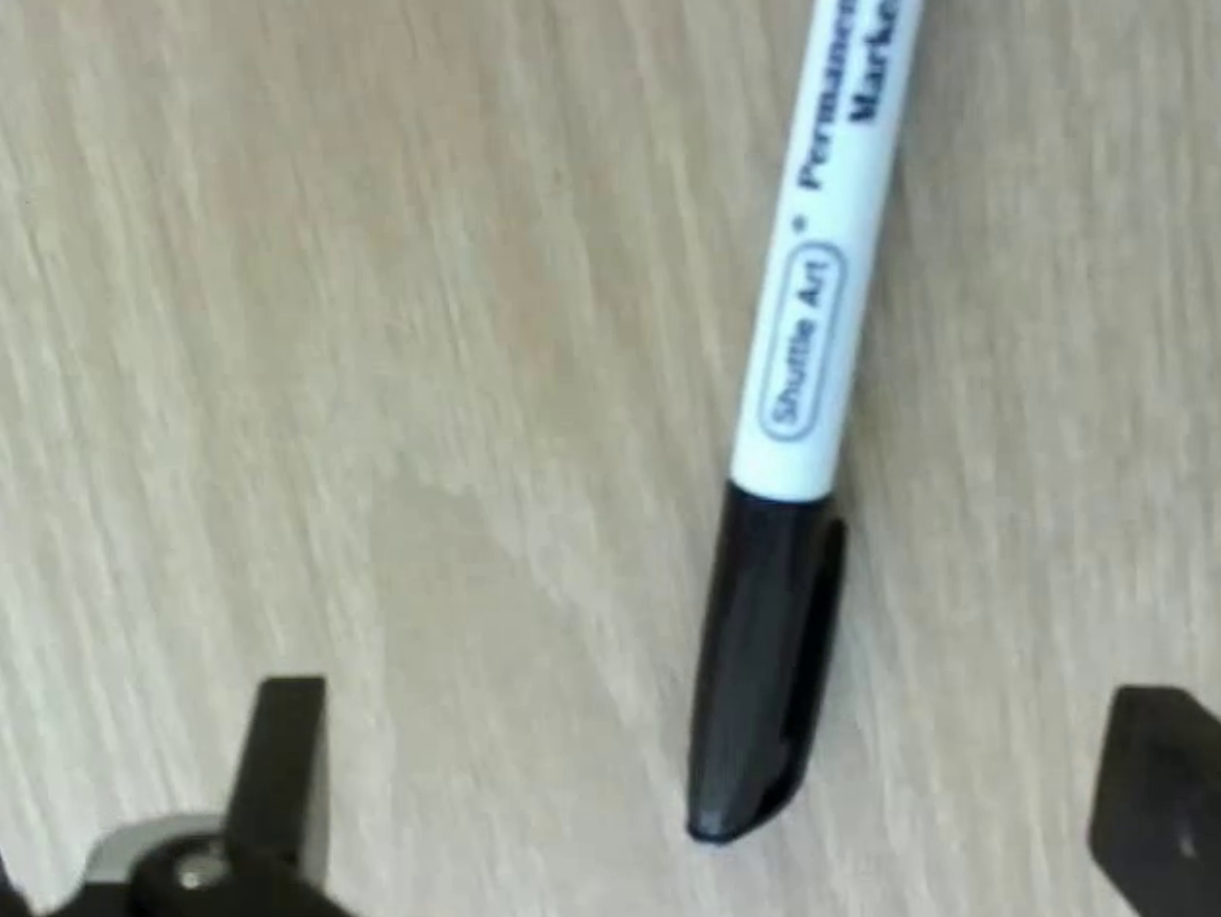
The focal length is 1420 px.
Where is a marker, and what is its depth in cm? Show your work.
Position in the image: (816, 301)
Edges: (755, 337), (859, 353)
Apparent span = sqrt((859 - 755)^2 + (353 - 337)^2) = 105 px
Physical span ≈ 1.3 cm
Depth = focal length * physical span / apparent span = 1420 * 1.3 / 105 = 17.6 cm
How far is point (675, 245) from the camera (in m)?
0.182
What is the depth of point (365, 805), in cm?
22.8
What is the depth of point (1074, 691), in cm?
19.6
